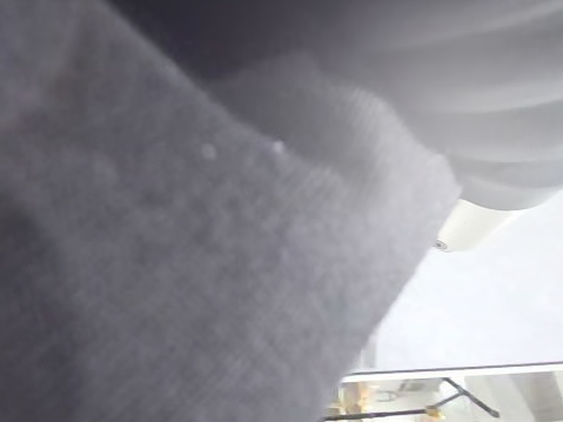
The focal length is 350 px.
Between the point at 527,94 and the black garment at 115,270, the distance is eight centimetres.
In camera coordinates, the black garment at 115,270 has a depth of seven centimetres.
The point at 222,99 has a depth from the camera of seven centimetres.
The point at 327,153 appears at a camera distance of seven centimetres.
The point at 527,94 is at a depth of six centimetres.
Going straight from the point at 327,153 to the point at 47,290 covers five centimetres.
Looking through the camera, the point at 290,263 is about seven centimetres away.
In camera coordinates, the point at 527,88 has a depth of six centimetres.
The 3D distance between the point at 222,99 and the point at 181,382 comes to five centimetres.
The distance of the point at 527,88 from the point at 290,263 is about six centimetres.
